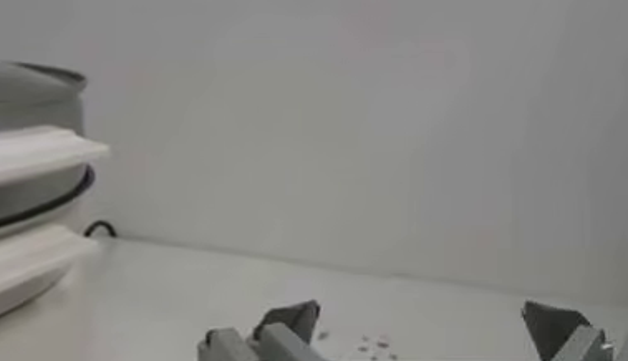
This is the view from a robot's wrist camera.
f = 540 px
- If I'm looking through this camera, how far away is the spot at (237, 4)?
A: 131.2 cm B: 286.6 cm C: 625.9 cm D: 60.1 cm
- D
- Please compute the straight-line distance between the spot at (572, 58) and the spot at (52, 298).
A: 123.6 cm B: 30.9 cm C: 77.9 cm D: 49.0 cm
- D
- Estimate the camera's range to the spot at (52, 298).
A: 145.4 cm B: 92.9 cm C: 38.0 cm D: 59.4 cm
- C
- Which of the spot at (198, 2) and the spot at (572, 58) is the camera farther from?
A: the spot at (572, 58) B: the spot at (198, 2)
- B
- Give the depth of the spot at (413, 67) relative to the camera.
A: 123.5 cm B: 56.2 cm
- B
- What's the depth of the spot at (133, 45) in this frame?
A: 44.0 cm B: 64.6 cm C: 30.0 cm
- B
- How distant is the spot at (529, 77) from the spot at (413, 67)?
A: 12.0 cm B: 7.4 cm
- A
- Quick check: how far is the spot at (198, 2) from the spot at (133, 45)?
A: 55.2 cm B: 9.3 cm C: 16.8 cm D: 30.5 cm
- B
